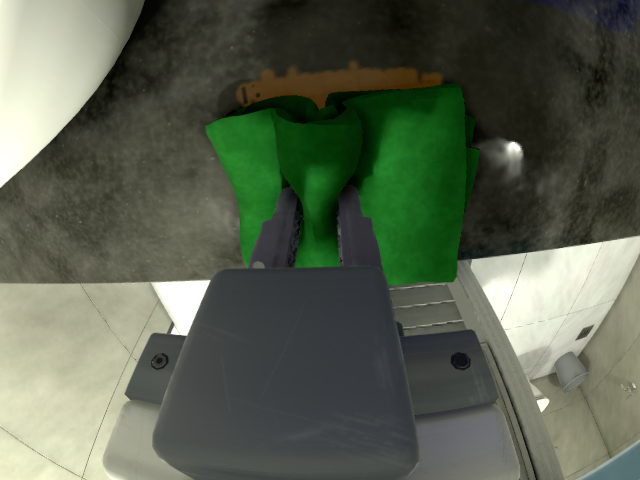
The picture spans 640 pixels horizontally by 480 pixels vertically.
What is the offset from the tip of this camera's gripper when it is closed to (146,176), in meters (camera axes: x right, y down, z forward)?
(-0.116, -0.020, 0.007)

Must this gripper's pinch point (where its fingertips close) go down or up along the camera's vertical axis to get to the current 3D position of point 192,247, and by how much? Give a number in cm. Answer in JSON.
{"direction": "down", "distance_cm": 2.8}

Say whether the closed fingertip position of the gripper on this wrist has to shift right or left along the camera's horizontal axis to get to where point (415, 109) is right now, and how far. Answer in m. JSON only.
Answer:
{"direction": "right", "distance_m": 0.047}

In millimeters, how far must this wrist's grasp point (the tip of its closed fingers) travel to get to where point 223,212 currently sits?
67

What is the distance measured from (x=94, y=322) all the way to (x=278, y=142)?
118.4 centimetres

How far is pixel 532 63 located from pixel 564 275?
1.723 metres

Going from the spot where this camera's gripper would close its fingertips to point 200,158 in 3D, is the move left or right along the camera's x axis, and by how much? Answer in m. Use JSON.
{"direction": "left", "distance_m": 0.073}

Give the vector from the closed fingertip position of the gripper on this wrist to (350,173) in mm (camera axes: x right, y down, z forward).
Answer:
(14, -7, -35)

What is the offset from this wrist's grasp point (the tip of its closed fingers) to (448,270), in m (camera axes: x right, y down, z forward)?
(0.082, 0.042, 0.010)

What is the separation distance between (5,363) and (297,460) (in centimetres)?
102.8

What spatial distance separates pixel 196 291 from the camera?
1330mm

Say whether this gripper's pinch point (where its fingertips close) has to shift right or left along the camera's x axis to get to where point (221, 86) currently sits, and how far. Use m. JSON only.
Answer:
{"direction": "left", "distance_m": 0.054}

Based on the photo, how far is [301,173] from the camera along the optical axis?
12.3 centimetres

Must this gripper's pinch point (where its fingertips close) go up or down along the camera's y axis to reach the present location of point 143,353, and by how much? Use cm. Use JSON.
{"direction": "down", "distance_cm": 5.0}

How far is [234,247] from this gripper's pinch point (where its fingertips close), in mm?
76

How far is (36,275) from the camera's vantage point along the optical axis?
232 millimetres

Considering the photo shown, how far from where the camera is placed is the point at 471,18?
0.119 metres

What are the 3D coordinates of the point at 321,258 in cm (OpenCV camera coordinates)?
(0.1, 0.9, 14.9)

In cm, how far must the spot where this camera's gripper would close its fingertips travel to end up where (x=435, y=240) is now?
7.5

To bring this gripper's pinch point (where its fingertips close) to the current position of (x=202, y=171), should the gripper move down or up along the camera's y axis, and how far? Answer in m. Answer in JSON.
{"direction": "up", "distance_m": 0.020}
